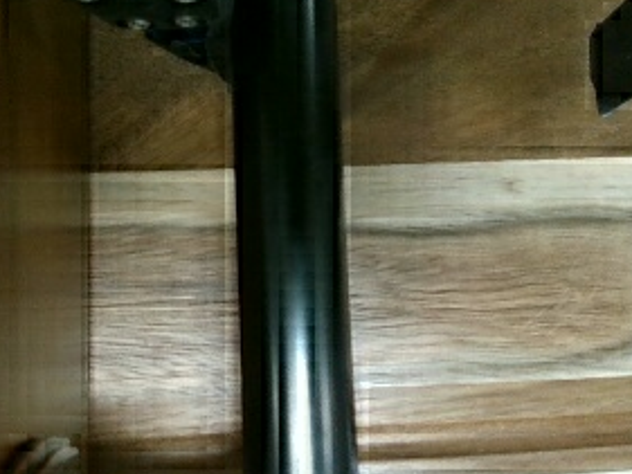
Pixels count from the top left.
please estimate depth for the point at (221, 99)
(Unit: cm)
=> 19.6 cm
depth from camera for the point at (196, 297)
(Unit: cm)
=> 19.0 cm
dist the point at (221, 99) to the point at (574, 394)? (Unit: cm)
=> 13.0 cm
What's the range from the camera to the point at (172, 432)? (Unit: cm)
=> 18.6 cm
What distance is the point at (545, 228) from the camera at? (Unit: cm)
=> 20.5 cm
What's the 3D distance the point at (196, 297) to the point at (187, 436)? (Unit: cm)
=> 3.7 cm
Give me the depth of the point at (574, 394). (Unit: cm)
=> 20.2 cm
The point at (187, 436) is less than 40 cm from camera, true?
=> yes
